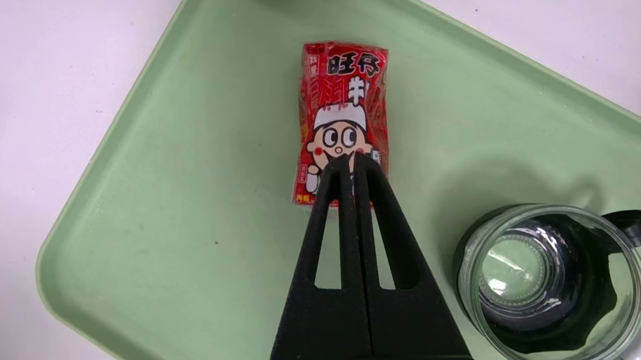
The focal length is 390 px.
Question: Let me know the depth of the green tray near <181, 218>. I need it in mm. Answer in a sentence.
Answer: That's 234 millimeters.

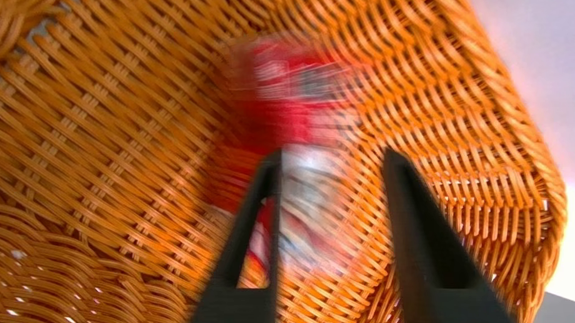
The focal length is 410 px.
Question: Let me know the depth of pixel <20, 294>. I need it in mm. Answer in a sentence.
Answer: That's 122 millimeters.

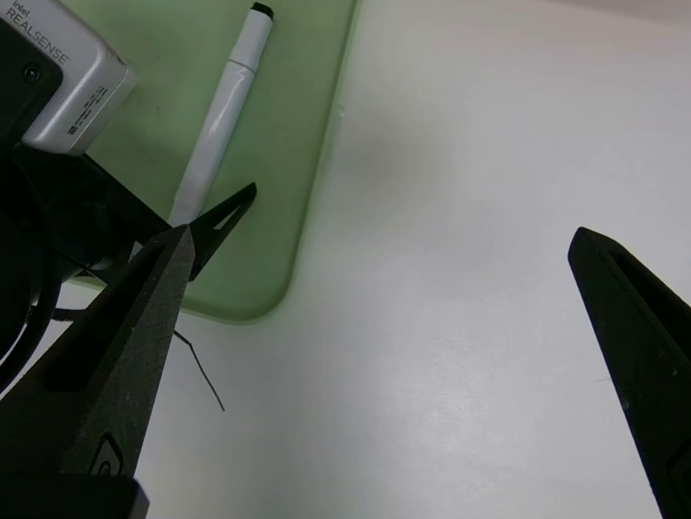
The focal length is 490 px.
Question: Let me know the depth of the marker near <219, 118>. I need it in mm. Answer in a sentence.
Answer: That's 284 millimeters.

